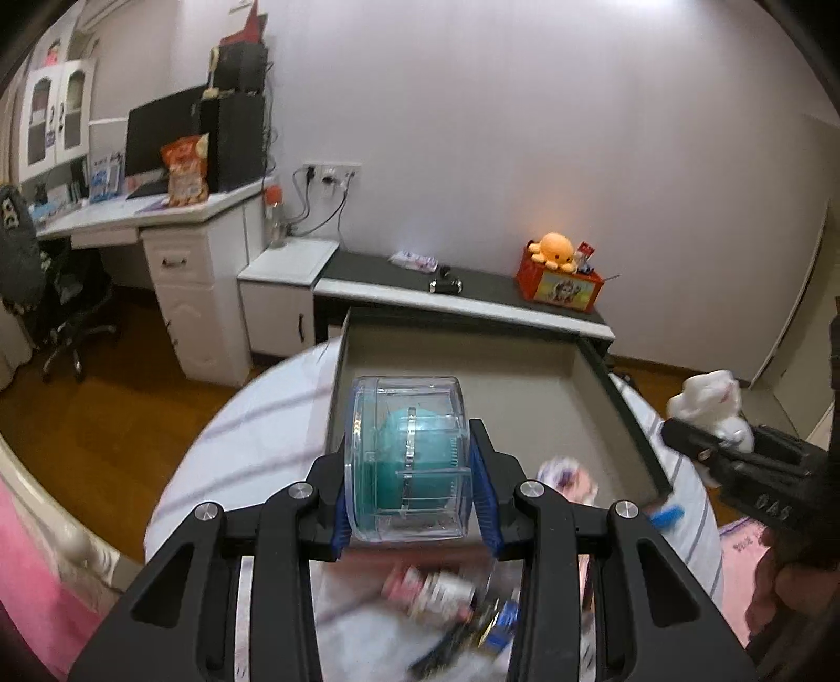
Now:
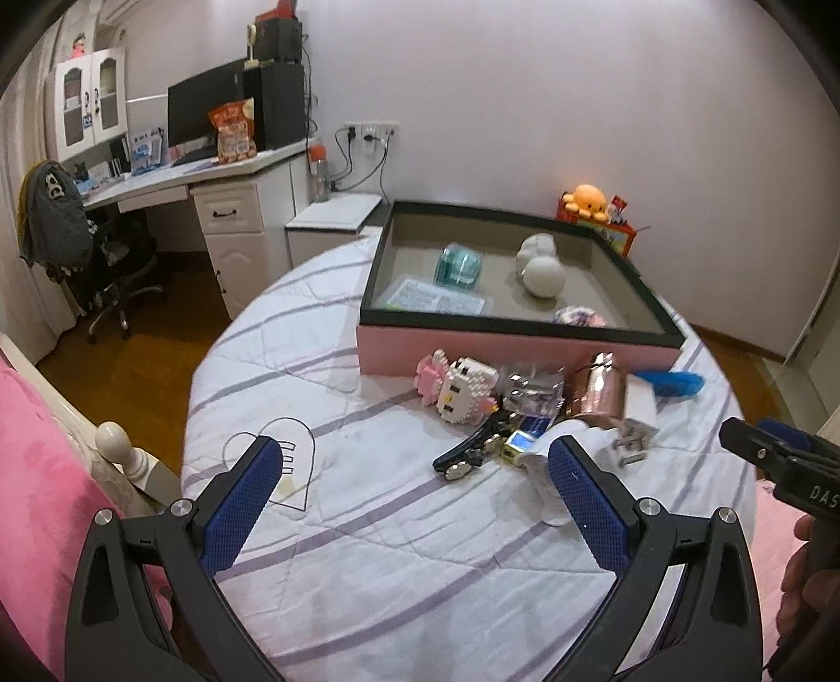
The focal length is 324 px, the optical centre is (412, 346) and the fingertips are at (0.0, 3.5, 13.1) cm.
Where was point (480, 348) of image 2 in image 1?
[451, 556]
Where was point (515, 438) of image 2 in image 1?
[489, 636]
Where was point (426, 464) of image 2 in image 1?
[401, 666]
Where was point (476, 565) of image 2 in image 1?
out of view
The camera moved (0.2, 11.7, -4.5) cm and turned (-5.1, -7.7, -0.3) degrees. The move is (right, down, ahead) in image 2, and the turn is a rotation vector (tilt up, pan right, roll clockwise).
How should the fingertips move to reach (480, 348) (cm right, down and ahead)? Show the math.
Match in image 1: (451, 556)
Lens distortion: too large to triangulate
Depth ≈ 22.7 cm
Right of the camera = (x − centre x) × depth / focal length = (480 − 412) × 22.7 / 324 = 4.8 cm
Down from the camera = (y − centre y) × depth / focal length = (348 − 346) × 22.7 / 324 = 0.1 cm
From the fingertips = (right, down, depth) − fingertips = (4.8, 0.1, 22.7) − (0.0, 3.5, 13.1) = (4.8, -3.4, 9.6) cm
Between the fingers? no
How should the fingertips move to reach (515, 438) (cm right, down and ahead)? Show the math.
Match in image 1: (489, 636)
Lens distortion: too large to triangulate
Depth ≈ 19.6 cm
Right of the camera ≈ 6.7 cm
Down from the camera ≈ 6.0 cm
From the fingertips = (right, down, depth) − fingertips = (6.7, 6.0, 19.6) − (0.0, 3.5, 13.1) = (6.7, 2.5, 6.5) cm
Between the fingers? no
